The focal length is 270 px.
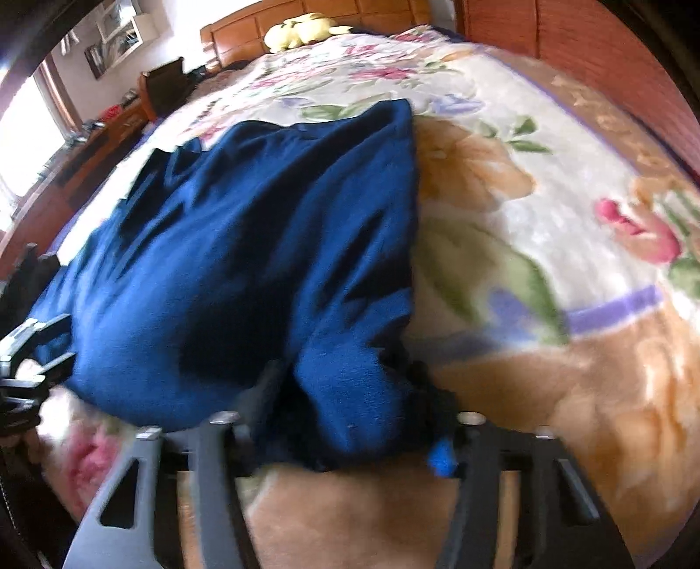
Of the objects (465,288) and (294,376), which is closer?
(294,376)

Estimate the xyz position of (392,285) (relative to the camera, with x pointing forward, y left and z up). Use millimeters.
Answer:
(115, -19, 5)

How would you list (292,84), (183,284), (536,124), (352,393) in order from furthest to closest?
1. (292,84)
2. (536,124)
3. (183,284)
4. (352,393)

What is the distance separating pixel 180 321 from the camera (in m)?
0.108

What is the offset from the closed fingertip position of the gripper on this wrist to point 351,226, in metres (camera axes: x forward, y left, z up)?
(0.005, 0.000, 0.072)

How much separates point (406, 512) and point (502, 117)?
0.365m

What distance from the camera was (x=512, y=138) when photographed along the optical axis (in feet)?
0.654

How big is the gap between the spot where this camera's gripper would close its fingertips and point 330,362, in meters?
0.039

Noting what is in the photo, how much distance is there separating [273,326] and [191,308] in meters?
0.041

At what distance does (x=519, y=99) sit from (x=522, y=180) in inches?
8.35

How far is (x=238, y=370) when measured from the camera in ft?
0.361

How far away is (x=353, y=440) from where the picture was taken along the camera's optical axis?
0.257 ft

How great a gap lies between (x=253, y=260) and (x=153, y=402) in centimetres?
9.1

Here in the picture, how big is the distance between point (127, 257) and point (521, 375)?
294 mm

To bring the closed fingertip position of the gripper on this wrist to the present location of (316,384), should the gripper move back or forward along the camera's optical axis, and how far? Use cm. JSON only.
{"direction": "back", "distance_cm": 3.9}

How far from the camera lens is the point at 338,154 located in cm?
17.8

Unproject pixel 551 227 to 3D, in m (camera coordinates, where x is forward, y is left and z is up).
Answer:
(0.134, -0.130, 0.045)

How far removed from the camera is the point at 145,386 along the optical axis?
101mm

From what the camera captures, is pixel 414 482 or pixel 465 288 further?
pixel 465 288

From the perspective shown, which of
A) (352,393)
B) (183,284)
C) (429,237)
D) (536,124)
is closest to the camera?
(352,393)

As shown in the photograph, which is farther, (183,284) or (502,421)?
(183,284)

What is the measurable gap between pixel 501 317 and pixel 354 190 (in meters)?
0.107

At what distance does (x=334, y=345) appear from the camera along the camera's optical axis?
9.9 centimetres

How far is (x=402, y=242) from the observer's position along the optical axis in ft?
0.407

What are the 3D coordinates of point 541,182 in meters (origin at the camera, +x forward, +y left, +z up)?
(0.160, -0.153, 0.092)

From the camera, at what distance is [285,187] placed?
157 millimetres

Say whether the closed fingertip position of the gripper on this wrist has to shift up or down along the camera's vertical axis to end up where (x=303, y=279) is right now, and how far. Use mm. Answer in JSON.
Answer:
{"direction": "up", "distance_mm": 45}
